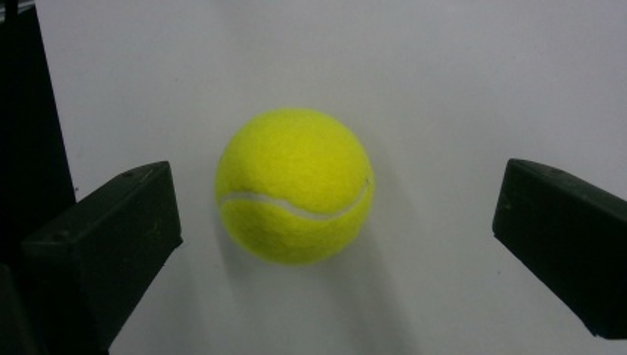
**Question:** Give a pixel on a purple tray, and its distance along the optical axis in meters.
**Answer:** Not in this picture

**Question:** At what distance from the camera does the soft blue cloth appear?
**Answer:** Not in this picture

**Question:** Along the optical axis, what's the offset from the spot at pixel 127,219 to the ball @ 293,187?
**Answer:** 0.040 metres

